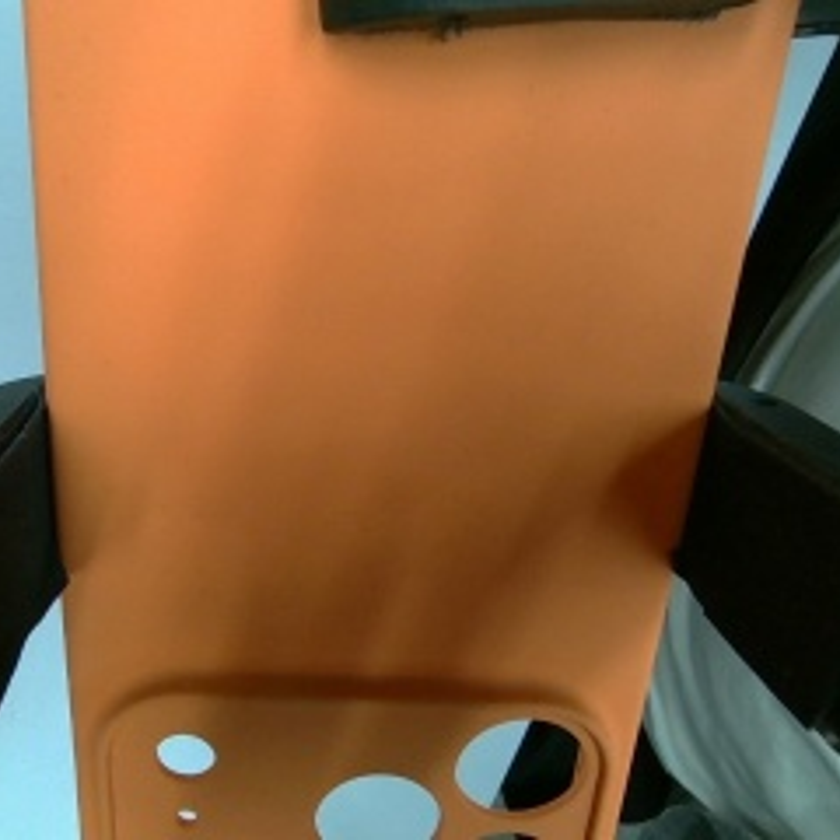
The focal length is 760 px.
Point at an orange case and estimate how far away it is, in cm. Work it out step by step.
Pixel: (393, 236)
Opposite edges: (54, 419), (701, 419)
Size in pixels = 701 - 54 = 647 px
Physical size ≈ 6.9 cm
Depth = focal length · physical size / size in pixels = 760 · 6.9 / 647 = 8.1 cm
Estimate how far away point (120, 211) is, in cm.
7.5
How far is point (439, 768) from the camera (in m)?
0.095
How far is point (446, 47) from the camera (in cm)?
6.9
